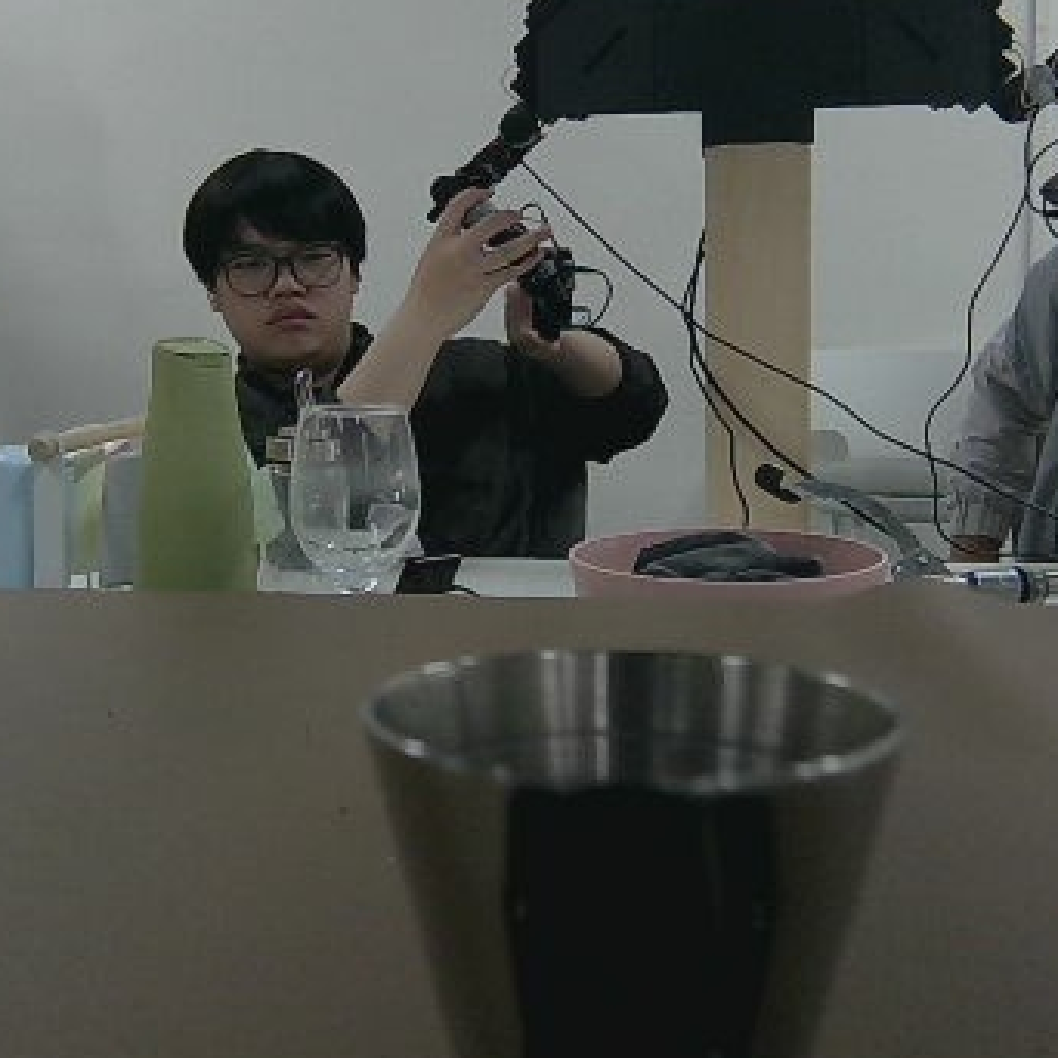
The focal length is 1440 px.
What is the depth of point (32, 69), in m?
2.69
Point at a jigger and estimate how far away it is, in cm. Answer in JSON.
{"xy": [638, 827], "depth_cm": 14.8}
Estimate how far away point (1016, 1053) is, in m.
0.29
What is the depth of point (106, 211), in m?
2.69
